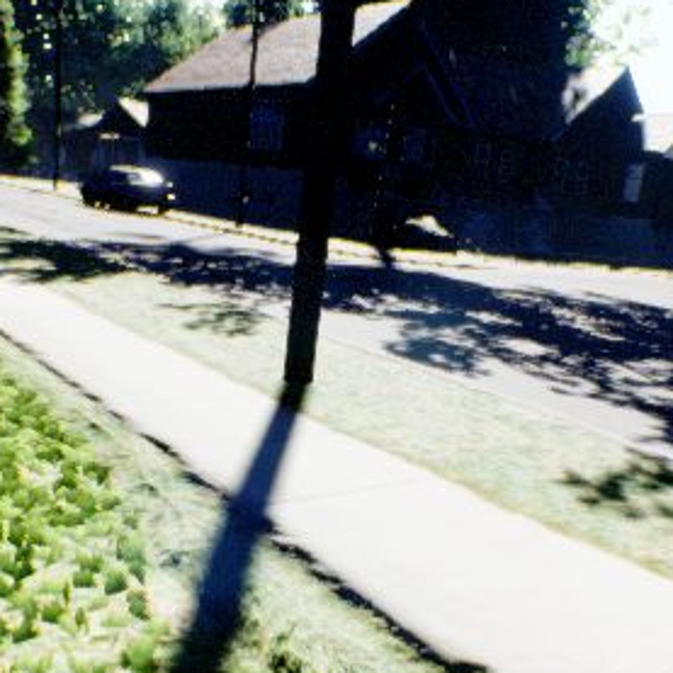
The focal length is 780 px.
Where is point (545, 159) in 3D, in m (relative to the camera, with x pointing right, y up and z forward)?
(11.12, 9.15, 43.08)

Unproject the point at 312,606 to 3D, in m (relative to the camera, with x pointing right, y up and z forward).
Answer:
(-0.08, -0.94, 2.59)

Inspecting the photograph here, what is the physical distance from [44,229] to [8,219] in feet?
7.30

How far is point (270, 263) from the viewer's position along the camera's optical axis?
1679cm

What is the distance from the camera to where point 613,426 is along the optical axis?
6172 millimetres

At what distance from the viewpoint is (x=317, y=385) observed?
231 inches

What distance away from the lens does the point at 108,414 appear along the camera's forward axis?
4.48 meters

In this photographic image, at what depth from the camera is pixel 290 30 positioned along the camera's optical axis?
42091mm

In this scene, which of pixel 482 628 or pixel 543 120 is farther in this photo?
pixel 543 120

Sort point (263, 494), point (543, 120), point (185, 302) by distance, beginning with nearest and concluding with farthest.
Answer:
point (263, 494), point (185, 302), point (543, 120)

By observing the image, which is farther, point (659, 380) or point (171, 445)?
point (659, 380)

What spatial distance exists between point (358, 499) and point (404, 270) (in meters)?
15.9

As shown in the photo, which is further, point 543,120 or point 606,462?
point 543,120

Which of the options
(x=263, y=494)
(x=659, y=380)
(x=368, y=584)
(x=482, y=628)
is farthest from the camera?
(x=659, y=380)

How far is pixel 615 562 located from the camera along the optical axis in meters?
3.27

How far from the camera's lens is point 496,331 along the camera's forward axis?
10723 mm

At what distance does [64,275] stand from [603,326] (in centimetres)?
831

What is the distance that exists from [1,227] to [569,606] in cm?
1584

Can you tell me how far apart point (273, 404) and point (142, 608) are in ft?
8.78

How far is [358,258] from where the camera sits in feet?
70.6

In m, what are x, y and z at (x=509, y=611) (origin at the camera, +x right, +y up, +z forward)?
(0.63, -1.01, 2.73)

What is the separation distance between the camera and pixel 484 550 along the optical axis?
10.6 feet

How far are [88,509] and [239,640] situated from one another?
1157 millimetres
